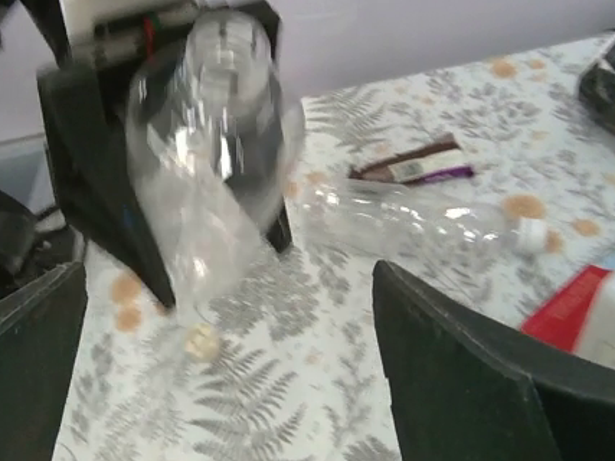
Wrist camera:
Tip to tip, the bottle seen at (388, 221) measures about 0.230 metres.
Seen from the camera, of the floral cloth seen at (259, 444) and the bottle seen at (388, 221) the further one is the bottle.
